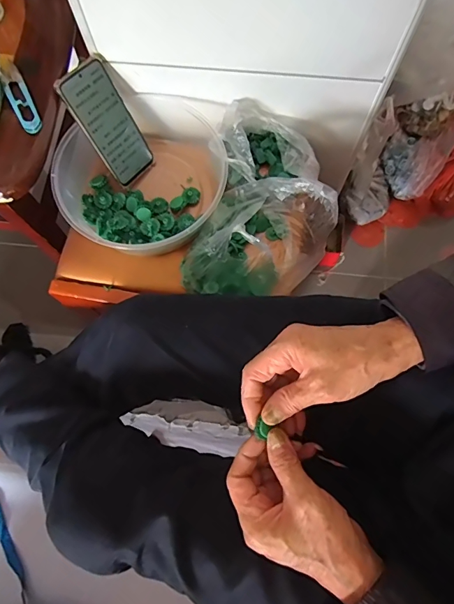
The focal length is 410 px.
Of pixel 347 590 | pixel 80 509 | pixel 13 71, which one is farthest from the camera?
pixel 13 71

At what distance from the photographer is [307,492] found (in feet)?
1.082

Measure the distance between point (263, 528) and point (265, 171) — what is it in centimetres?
50.5

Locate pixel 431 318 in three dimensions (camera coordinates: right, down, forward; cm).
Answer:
(16.3, 1.3, 32.8)

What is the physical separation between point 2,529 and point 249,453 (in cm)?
64.5

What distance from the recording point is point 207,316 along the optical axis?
46.3 centimetres

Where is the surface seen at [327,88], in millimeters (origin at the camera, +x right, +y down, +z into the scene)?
(138, -294, 565)

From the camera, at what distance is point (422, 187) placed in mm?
859

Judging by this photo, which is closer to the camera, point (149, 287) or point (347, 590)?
point (347, 590)

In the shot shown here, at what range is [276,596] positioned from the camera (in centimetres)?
36.6

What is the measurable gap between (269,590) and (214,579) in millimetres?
51

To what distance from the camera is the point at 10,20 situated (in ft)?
1.810

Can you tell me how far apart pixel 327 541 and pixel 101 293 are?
1.426 feet

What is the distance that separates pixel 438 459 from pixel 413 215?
0.683m

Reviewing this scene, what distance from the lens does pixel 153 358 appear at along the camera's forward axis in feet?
1.530

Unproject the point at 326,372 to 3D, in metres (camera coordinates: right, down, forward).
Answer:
(0.081, 0.058, 0.334)

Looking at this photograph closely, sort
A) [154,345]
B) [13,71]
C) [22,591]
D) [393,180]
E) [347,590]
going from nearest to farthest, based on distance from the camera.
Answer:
[347,590] < [154,345] < [13,71] < [22,591] < [393,180]

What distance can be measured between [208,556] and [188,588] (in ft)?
0.107

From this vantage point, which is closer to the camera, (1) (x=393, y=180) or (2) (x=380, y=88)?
(2) (x=380, y=88)

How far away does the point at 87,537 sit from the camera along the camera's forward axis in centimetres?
37.4

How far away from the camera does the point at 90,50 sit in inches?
21.19

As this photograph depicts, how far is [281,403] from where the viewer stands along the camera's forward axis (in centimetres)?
36.0
